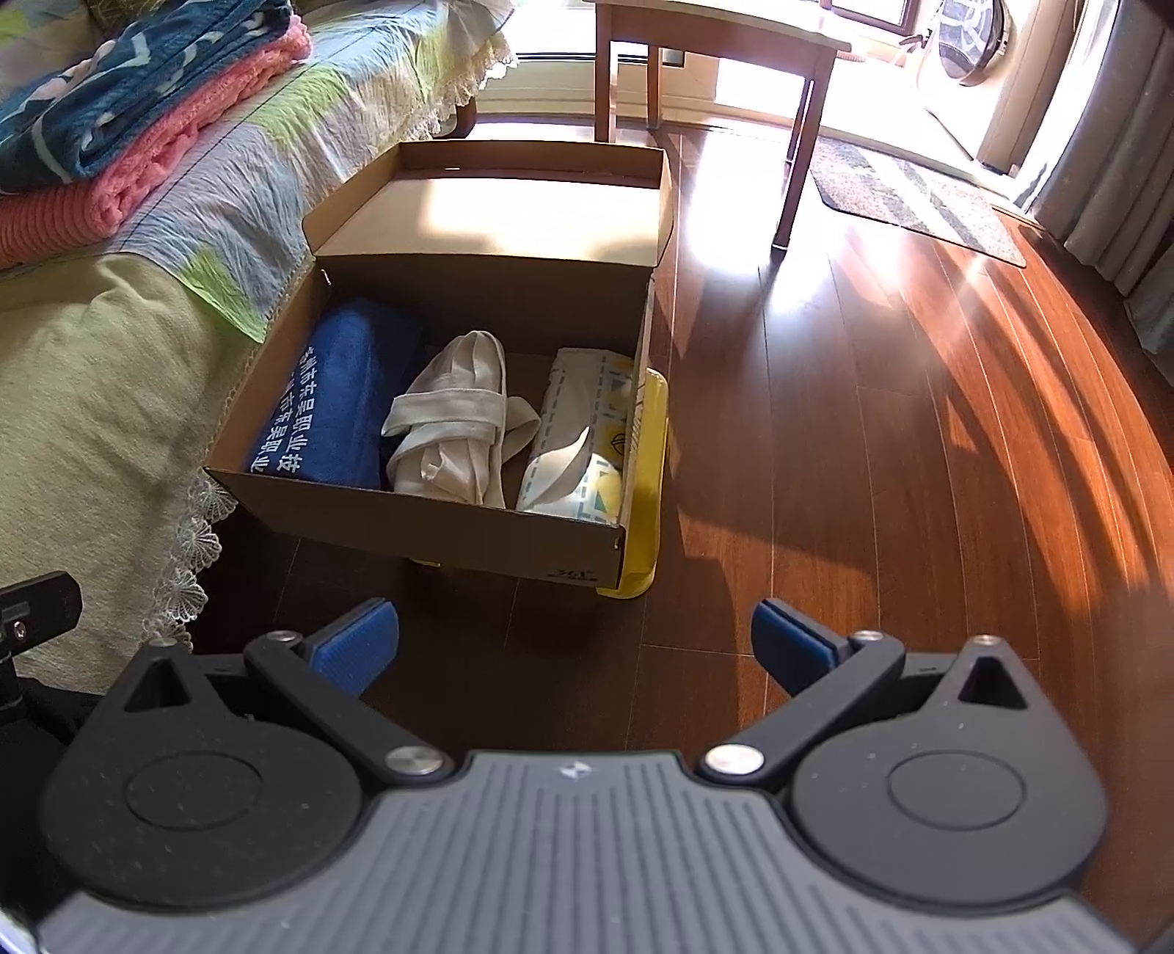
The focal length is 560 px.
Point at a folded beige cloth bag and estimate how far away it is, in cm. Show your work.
Position in the image: (456, 425)
Edge pixels: (390, 407), (508, 422)
Size in pixels = sqrt((508 - 390)**2 + (422 - 407)**2) = 119 px
Actual size ~ 8.9 cm
Distance = focal length * actual size / size in pixels = 560 * 8.9 / 119 = 41.9 cm
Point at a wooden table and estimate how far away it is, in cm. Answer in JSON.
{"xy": [720, 44], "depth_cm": 60.2}
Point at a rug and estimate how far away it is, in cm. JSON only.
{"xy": [916, 197], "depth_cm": 101.7}
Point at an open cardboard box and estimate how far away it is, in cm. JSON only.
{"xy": [439, 529], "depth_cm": 36.3}
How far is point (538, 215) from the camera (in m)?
0.48
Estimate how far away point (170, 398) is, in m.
0.37
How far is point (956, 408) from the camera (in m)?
0.71
